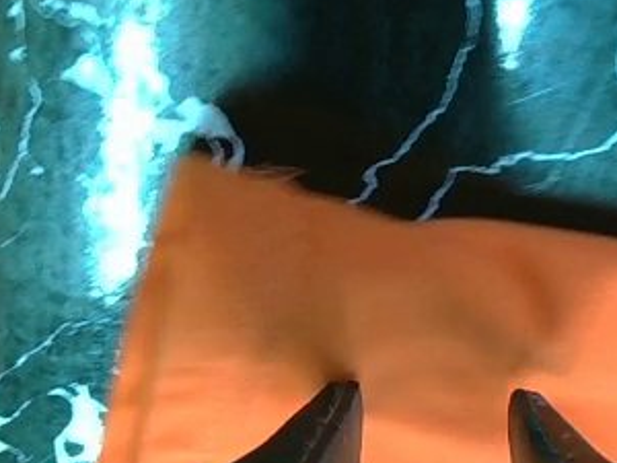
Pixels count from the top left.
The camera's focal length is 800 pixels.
> The spot at pixel 554,301 — depth (inches)?
Approximately 5.6 in.
> Say the depth of the spot at pixel 369,385. (Unit: inches)
Approximately 6.1 in.
> Give the depth of the spot at pixel 295,280 relative to the camera. (Unit: inches)
Approximately 5.7 in.
> What distance separates the spot at pixel 206,13 from the camera (inches)?
Approximately 5.0 in.
> Please tell me the depth of the spot at pixel 293,33 as seen from the camera. (Unit: inches)
Approximately 5.1 in.
> Find the distance between the spot at pixel 391,332 and the camera. (Unit: inches)
Approximately 5.8 in.
